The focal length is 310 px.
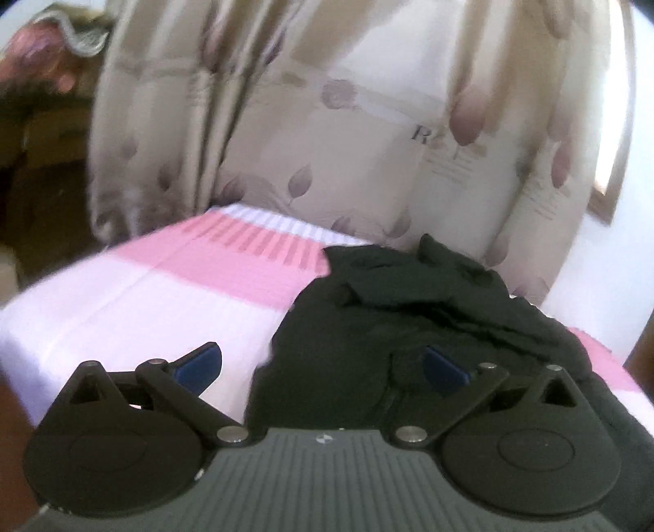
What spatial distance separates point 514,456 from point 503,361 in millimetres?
364

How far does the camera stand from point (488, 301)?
0.430 metres

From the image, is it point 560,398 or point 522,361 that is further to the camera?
point 522,361

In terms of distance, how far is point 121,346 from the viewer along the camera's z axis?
213mm

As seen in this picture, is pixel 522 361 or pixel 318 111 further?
pixel 318 111

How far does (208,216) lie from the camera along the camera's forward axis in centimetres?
57.2

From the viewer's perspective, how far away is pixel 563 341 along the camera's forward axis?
0.418 metres

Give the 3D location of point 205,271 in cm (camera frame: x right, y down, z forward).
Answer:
(-15.3, -0.5, 37.9)

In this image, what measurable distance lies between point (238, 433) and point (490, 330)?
1.358 feet

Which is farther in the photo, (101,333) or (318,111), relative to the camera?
(318,111)

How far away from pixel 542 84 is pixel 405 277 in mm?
585

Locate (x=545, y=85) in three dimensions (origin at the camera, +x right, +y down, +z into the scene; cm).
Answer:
(51.2, -43.4, 45.6)

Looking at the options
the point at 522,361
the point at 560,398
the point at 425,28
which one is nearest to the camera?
the point at 560,398

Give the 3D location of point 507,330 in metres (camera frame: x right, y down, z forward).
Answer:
(0.276, 0.083, 0.394)

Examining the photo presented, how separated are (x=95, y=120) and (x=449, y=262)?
921 millimetres

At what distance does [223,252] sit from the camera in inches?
17.61

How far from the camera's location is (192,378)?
0.106m

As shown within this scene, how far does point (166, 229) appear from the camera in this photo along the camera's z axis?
45.6 cm

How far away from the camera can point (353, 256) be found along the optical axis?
475 mm

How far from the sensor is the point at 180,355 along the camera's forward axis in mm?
232

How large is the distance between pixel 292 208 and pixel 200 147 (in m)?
0.269

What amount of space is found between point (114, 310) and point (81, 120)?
65.6 centimetres

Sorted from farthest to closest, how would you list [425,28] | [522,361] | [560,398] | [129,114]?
[129,114]
[425,28]
[522,361]
[560,398]
